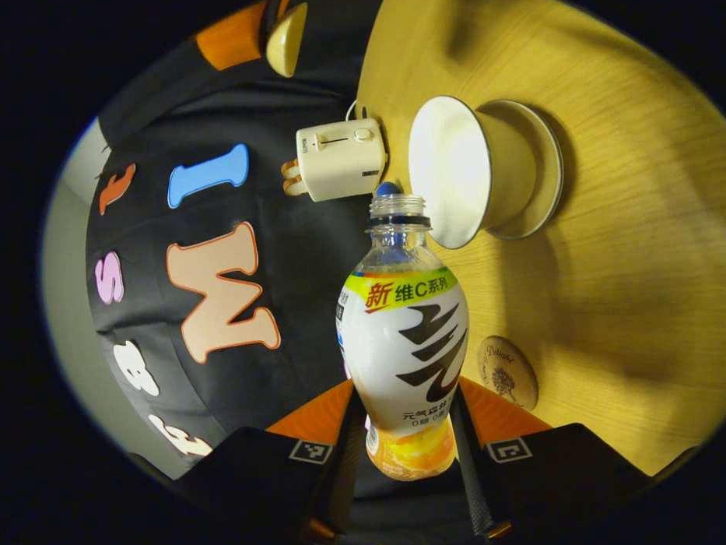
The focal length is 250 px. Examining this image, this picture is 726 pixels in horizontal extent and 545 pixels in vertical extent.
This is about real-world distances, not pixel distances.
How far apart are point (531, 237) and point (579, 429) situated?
134 millimetres

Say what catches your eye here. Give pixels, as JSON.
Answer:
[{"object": "white teacup", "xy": [452, 167]}, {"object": "saucer", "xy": [545, 178]}, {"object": "round cork coaster", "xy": [508, 374]}, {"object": "labelled plastic water bottle", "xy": [403, 334]}]

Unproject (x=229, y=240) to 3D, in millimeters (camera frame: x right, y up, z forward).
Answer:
(-367, 99, 605)

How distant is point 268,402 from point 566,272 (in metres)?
0.737

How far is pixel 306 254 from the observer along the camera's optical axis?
63.3cm

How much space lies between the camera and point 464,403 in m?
0.094

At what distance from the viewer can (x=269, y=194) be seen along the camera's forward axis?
25.07 inches

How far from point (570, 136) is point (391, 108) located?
0.333 meters

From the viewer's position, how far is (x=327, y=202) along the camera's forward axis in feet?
2.128

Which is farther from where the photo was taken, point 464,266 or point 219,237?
point 219,237

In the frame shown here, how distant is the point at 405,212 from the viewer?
0.091 m

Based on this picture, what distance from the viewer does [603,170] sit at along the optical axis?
0.065 metres

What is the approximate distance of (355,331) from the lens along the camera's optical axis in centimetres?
8.4

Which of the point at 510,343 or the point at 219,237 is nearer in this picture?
the point at 510,343

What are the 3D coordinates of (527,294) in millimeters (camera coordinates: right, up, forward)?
(117, -18, 149)

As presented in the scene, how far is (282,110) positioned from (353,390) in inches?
31.05

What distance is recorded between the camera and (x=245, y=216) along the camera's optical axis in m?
0.619

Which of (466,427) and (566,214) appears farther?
(566,214)
